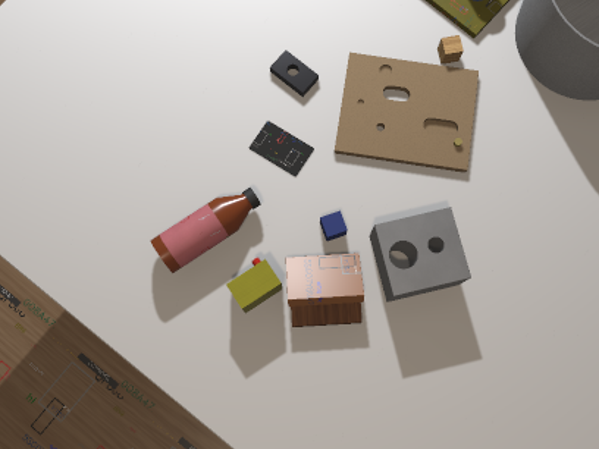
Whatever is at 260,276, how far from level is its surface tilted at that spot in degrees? 0
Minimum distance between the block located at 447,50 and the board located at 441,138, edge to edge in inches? 0.3
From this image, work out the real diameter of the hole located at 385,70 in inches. 0.8
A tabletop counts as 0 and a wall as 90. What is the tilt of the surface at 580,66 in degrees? 87
